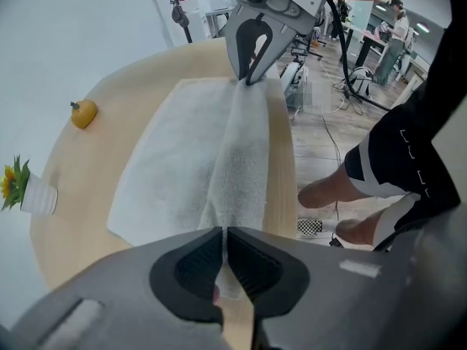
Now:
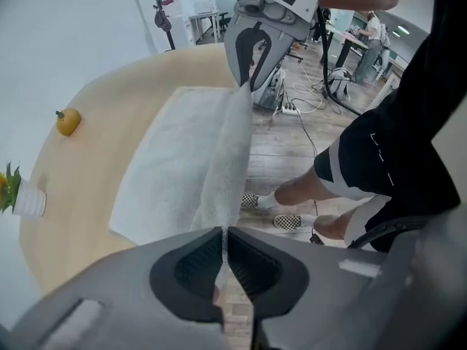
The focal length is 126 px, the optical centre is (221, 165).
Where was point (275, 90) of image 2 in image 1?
[298, 88]
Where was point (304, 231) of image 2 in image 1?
[324, 237]
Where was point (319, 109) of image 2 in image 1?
[341, 109]
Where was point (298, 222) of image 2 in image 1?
[319, 227]
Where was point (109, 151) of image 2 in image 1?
[134, 146]
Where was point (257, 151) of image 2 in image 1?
hidden
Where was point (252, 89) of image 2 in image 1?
moved
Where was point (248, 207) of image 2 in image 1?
hidden
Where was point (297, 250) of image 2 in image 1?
on the gripper
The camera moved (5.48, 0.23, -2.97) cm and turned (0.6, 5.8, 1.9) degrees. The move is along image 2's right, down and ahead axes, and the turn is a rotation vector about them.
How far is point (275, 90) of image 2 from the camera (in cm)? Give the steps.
Match in image 1: (298, 88)
Lens distortion: too large to triangulate
Depth ≈ 92.7 cm
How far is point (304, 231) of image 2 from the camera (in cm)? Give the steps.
Match in image 1: (324, 237)
Lens distortion: too large to triangulate
Depth ≈ 71.8 cm
